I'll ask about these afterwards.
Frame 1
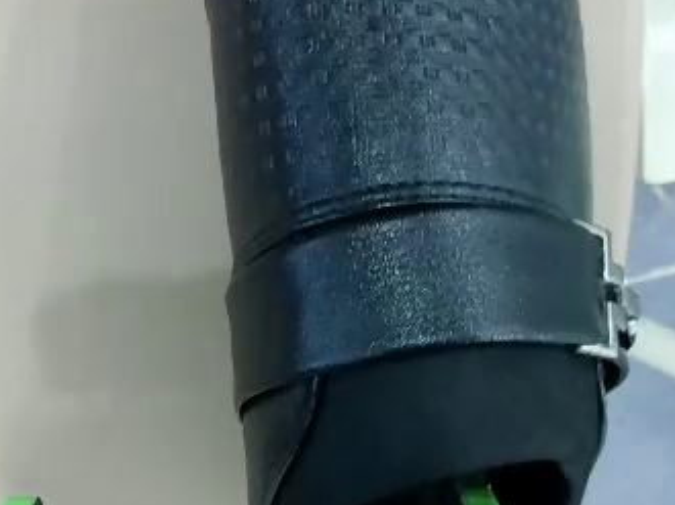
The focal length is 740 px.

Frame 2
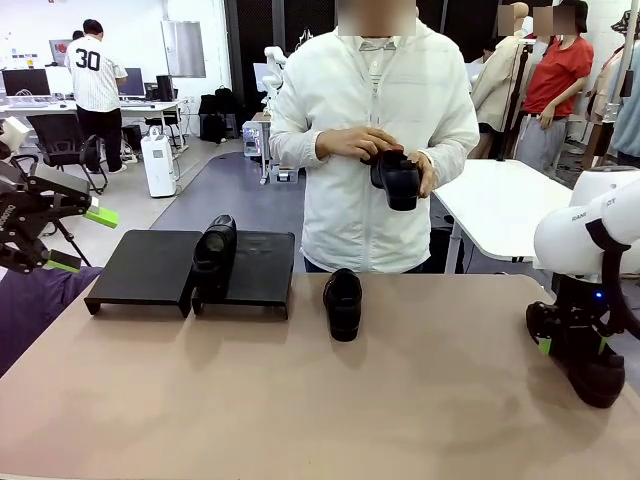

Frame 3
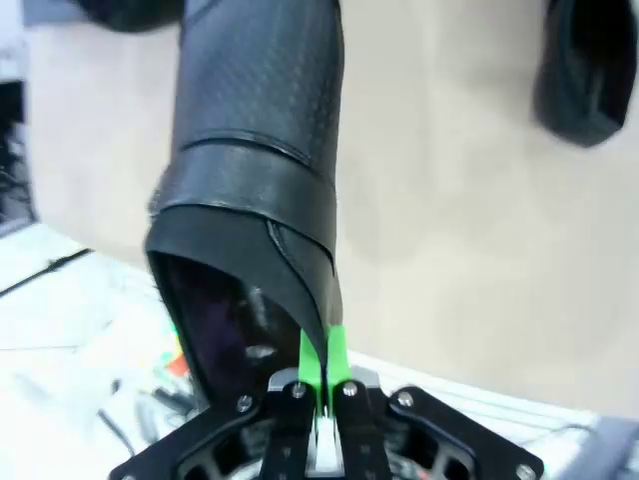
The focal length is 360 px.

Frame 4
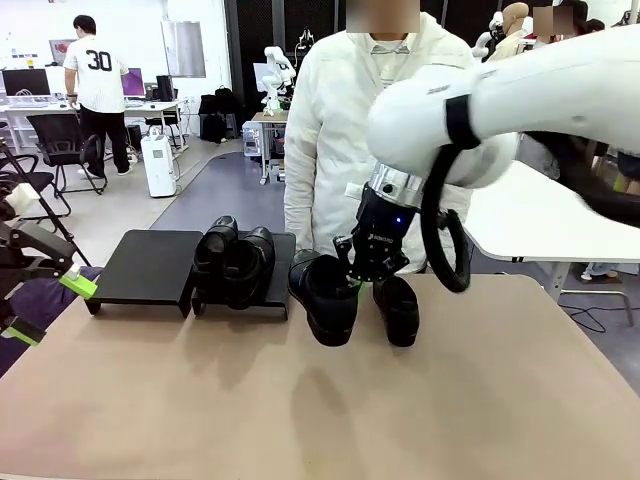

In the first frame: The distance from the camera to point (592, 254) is 12.6 centimeters.
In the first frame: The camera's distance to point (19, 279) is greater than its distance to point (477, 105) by 6.1 centimeters.
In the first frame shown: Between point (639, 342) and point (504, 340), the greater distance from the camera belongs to point (639, 342).
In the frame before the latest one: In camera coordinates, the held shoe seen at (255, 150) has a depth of 10.8 centimeters.
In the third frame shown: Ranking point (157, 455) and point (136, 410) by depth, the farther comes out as point (136, 410).
